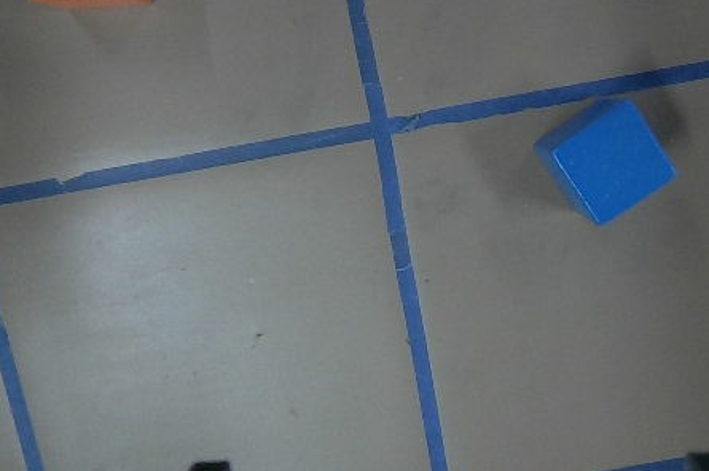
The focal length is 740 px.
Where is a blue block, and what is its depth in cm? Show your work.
Pixel: (606, 158)
Edge pixels: (563, 188), (651, 130)
Size in the image = √((651 − 563)² + (188 − 130)²) = 105 px
Physical size ≈ 5.3 cm
Depth = focal length × physical size / size in the image = 740 × 5.3 / 105 = 37.4 cm
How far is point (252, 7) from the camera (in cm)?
41.8
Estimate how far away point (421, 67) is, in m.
0.424
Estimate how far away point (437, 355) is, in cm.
45.0
